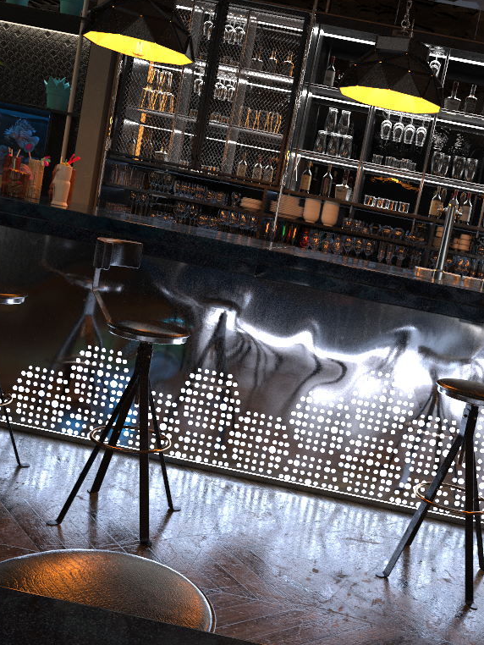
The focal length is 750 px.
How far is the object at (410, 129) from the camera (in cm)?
655.8
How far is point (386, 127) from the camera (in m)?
6.684
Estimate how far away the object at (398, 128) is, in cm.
672.6
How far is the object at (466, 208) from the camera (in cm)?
670.0
